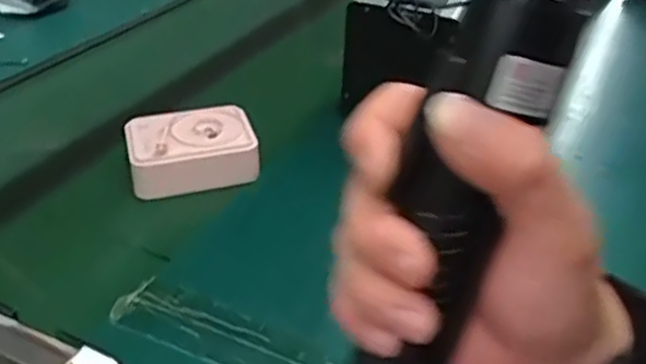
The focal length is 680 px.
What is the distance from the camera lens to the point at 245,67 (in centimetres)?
113.0

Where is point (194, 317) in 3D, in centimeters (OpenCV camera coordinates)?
(-9.9, 10.4, 54.5)

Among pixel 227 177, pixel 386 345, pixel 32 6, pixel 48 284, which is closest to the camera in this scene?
pixel 386 345

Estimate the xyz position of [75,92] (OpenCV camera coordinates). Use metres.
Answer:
(-0.318, -0.117, 0.900)

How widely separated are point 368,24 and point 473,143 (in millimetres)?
573

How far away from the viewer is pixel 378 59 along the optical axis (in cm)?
76.0

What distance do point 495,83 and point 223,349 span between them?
14.92 inches

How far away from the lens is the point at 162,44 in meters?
1.150

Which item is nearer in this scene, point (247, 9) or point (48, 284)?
point (48, 284)

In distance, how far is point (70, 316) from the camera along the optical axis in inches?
23.78

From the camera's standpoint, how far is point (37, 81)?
0.844 metres

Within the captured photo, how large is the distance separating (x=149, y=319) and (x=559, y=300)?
15.61 inches

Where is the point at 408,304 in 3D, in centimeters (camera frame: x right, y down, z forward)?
(2.8, 3.9, 22.3)

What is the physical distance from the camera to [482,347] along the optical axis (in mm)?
248

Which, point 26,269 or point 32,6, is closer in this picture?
point 26,269

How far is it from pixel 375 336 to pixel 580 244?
2.91 inches

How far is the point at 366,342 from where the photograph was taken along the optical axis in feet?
0.769

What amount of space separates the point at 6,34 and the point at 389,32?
600 mm

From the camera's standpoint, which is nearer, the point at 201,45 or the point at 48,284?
the point at 48,284

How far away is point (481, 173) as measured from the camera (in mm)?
191

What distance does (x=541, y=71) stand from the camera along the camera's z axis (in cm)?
19.7

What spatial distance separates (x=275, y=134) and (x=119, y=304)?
0.443 metres

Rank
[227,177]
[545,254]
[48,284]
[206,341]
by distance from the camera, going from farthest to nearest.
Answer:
[227,177]
[48,284]
[206,341]
[545,254]
